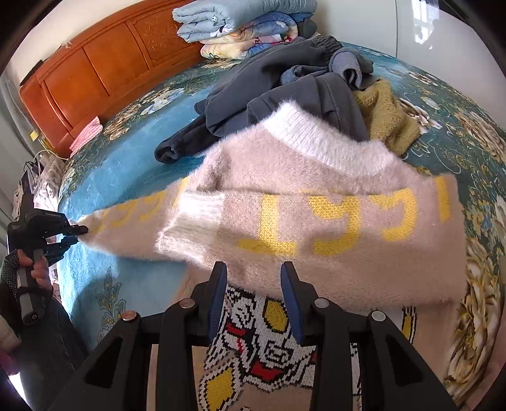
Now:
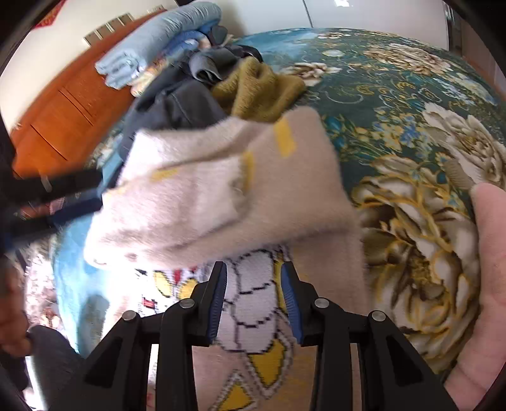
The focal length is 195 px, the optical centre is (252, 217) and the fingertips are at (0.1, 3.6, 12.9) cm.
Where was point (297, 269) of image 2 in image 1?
[416, 326]
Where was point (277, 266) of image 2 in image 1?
[406, 320]
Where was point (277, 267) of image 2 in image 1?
[406, 321]
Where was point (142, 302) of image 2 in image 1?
[224, 325]
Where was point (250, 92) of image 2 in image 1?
[392, 121]
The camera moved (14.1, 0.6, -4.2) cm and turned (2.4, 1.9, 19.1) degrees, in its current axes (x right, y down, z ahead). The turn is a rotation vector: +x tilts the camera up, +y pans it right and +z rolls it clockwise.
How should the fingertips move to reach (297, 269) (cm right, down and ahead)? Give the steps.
Same point in image 1: (416, 326)
Lens distortion: too large to triangulate
Depth ≈ 15.4 cm
Right of the camera ≈ 3.7 cm
Down from the camera ≈ 4.3 cm
From the fingertips = (right, down, depth) − fingertips = (3.7, 4.3, 15.4) − (0.1, 3.6, 12.9) = (3.6, 0.7, 2.5) cm
Between the fingers? no
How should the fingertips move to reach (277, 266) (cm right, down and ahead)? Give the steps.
Same point in image 1: (406, 320)
Lens distortion: too large to triangulate
Depth ≈ 16.2 cm
Right of the camera = (x − centre x) × depth ÷ focal length = (277 − 252) × 16.2 ÷ 195 = 2.1 cm
Down from the camera = (y − centre y) × depth ÷ focal length = (266 − 217) × 16.2 ÷ 195 = 4.1 cm
From the fingertips = (right, down, depth) − fingertips = (2.1, 4.1, 16.2) − (0.1, 3.6, 12.9) = (2.0, 0.5, 3.3) cm
Between the fingers? no
